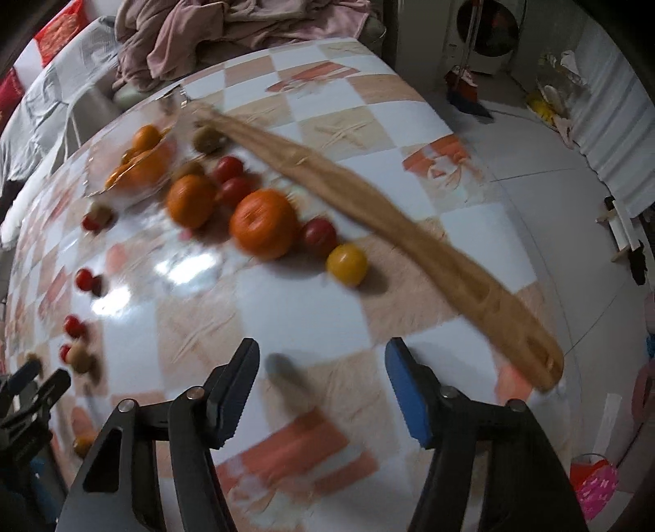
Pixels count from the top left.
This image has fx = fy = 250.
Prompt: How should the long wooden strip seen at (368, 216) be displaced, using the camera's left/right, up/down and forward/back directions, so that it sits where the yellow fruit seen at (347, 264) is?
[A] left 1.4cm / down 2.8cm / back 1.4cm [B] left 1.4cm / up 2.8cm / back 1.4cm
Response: A

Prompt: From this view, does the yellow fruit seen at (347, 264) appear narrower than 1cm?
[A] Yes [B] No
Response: B

